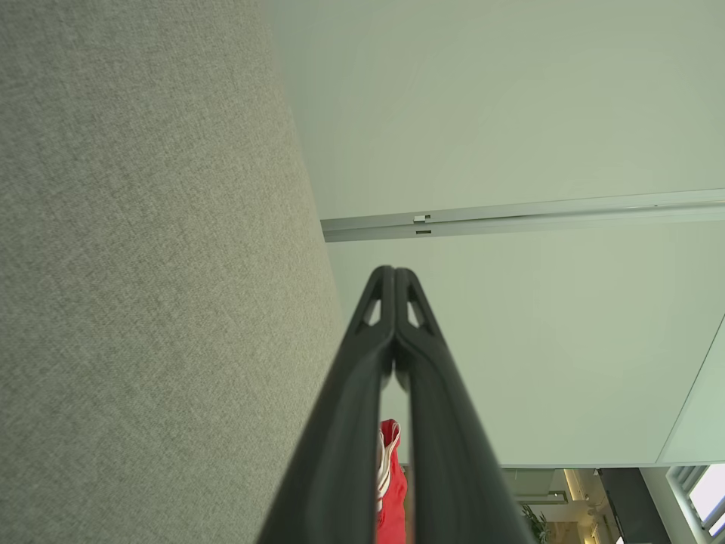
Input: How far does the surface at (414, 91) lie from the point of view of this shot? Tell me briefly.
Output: Around 64.7 centimeters.
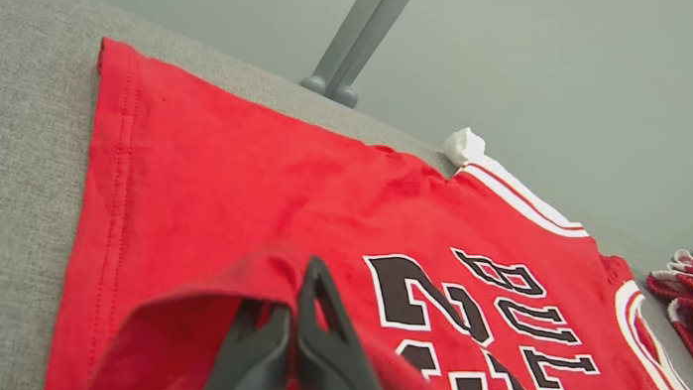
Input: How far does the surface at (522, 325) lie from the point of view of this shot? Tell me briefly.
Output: Around 28.4 centimeters.
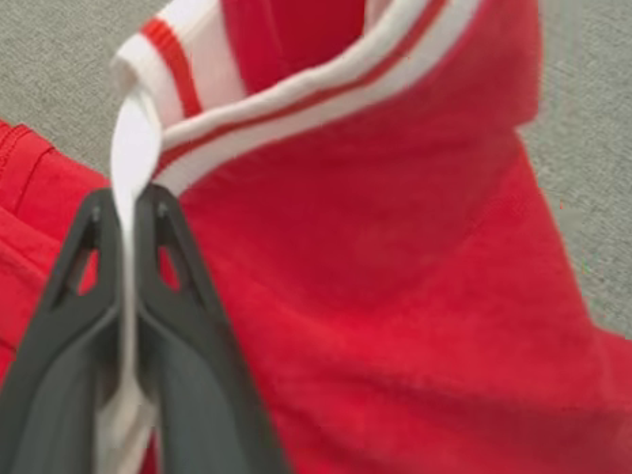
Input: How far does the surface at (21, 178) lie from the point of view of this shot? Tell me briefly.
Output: Around 23.6 centimeters.
